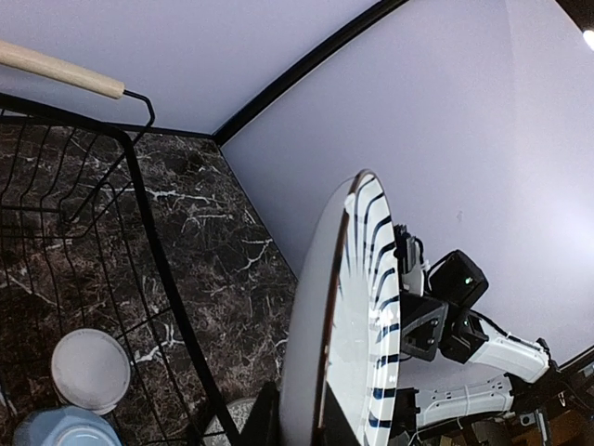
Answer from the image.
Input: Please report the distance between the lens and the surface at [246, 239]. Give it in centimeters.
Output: 66.5 centimeters.
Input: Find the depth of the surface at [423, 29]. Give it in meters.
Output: 0.607 meters.
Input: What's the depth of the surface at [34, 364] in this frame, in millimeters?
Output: 226 millimeters.
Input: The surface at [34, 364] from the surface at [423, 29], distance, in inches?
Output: 35.8 inches.
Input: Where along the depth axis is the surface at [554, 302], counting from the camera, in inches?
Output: 21.9 inches.
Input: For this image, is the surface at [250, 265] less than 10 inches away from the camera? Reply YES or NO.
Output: NO.
